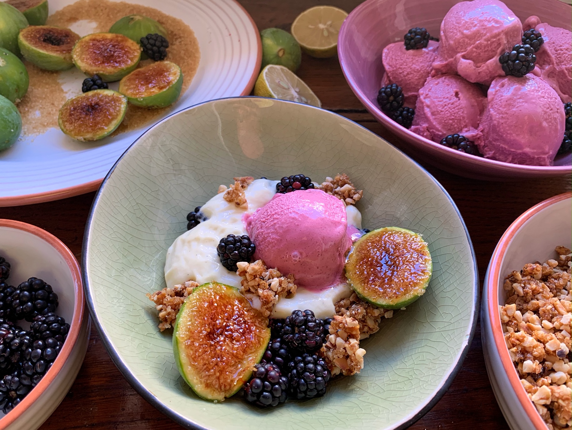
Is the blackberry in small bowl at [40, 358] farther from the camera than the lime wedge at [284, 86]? Nope.
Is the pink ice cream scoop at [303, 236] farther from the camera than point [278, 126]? Nope.
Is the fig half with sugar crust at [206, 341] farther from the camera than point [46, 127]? Nope.
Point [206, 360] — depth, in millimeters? ~265 mm.
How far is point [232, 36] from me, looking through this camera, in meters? ~0.415 m.
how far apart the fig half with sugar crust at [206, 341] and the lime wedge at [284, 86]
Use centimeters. ~19.0 cm.
